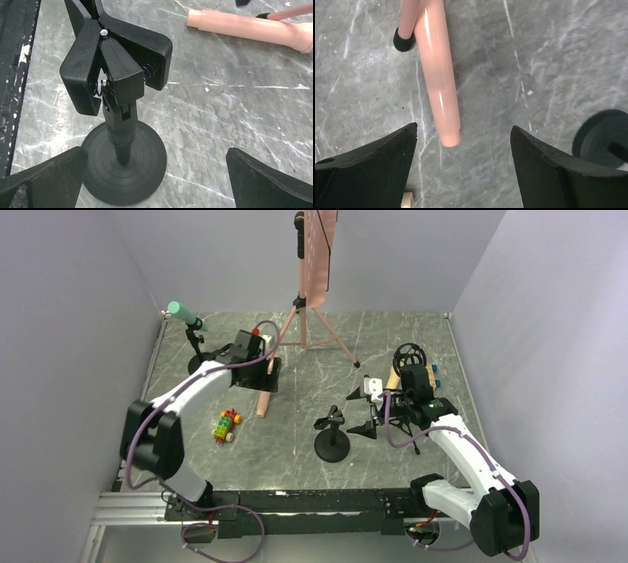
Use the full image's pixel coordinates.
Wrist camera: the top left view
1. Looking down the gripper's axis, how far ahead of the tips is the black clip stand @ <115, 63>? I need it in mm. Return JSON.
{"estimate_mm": 6}
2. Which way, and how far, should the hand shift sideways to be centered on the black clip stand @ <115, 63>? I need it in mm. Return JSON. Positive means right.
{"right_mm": -15}
